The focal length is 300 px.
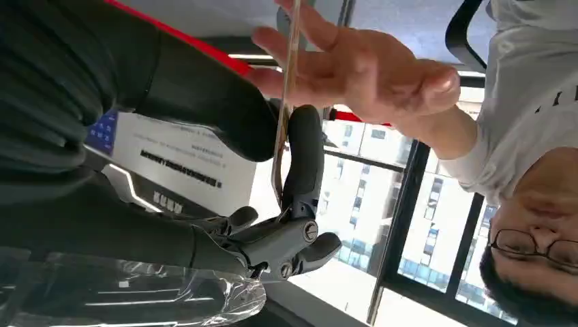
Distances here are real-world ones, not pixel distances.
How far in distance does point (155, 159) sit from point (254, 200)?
174.1 cm

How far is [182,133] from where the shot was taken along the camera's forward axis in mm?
3802

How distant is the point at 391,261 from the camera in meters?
3.244

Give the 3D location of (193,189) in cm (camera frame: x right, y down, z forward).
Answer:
(-117.5, 28.8, 362.1)

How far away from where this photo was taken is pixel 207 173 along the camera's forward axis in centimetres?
352.2

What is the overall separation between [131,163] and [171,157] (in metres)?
0.889

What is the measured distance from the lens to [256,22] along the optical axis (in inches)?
113.91

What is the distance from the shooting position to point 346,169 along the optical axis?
371.1cm

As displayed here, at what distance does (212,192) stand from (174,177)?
70.7cm

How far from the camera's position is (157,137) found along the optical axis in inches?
158.93

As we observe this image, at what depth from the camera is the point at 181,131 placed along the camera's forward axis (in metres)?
3.805

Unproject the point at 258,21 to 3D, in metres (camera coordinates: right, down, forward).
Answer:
(-0.300, -1.405, 2.857)

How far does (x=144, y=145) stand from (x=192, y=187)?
1177 mm

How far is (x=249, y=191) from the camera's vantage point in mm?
3177

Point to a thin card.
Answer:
(285, 103)
